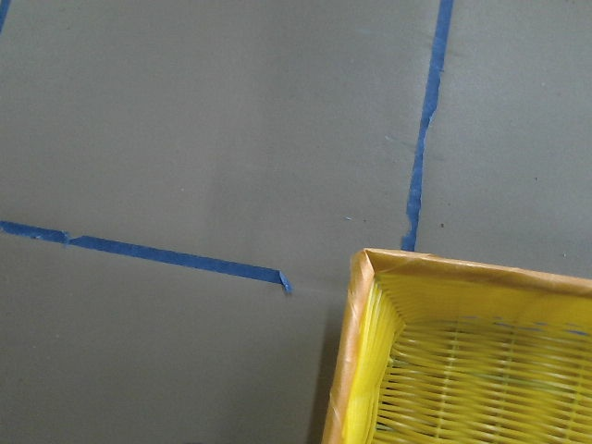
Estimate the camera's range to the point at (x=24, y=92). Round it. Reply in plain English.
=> Seen from the camera, the point at (x=24, y=92) lies at a depth of 39 cm.
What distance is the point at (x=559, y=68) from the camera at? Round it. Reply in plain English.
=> The depth of the point at (x=559, y=68) is 32 cm.
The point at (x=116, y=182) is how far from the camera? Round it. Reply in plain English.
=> The point at (x=116, y=182) is at a depth of 36 cm.
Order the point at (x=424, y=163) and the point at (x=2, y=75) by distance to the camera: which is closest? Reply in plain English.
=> In this photo, of the point at (x=424, y=163) and the point at (x=2, y=75), the one closer to the camera is the point at (x=424, y=163).
